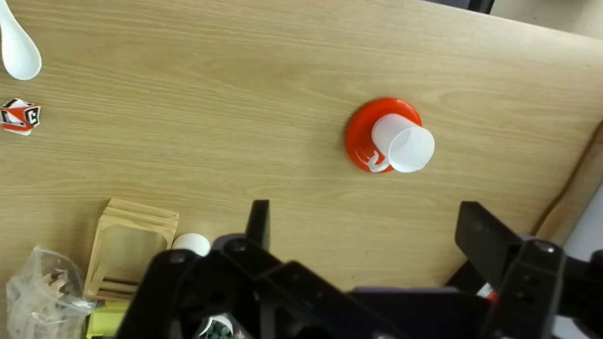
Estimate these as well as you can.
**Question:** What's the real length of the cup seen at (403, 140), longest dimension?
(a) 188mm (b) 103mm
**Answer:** (b) 103mm

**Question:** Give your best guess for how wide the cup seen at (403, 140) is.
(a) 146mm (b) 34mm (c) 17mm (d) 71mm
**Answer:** (d) 71mm

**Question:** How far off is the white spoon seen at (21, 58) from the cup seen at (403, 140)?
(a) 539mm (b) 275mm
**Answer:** (a) 539mm

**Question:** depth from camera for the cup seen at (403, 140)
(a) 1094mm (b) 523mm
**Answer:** (b) 523mm

